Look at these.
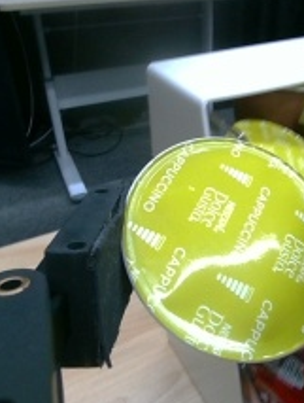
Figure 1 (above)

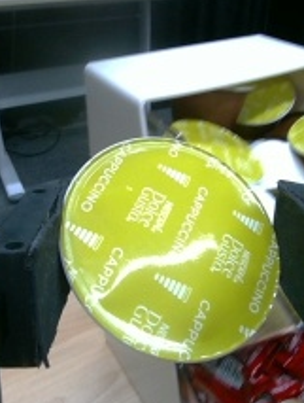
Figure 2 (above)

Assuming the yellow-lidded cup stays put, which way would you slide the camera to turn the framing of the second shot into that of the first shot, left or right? left
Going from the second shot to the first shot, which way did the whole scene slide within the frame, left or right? right
